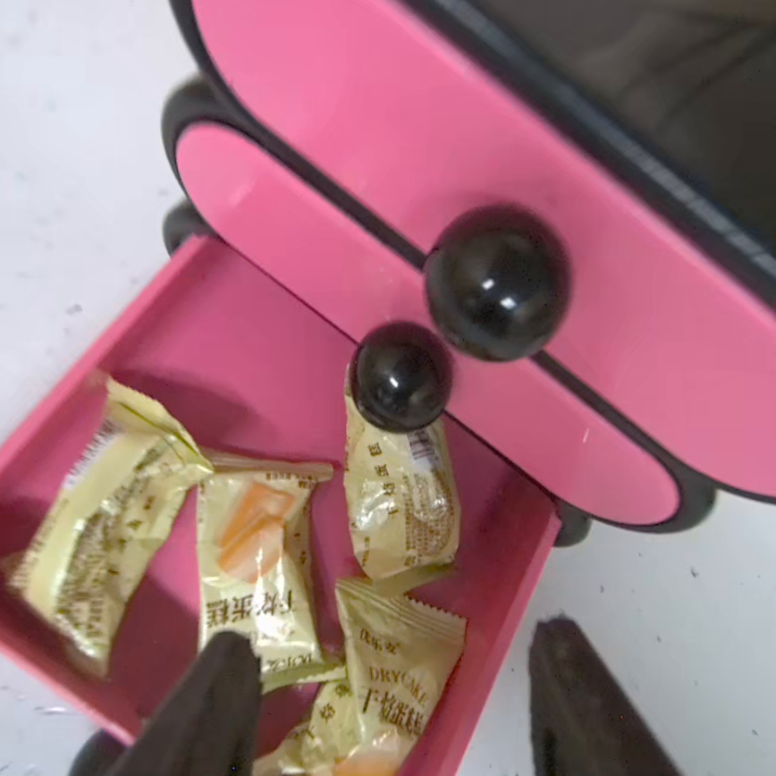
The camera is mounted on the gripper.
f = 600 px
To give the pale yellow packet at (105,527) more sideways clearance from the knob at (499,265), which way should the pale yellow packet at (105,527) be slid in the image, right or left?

Left.

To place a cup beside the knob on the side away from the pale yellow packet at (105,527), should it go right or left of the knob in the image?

Right.

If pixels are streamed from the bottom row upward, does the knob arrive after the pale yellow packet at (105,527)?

Yes.

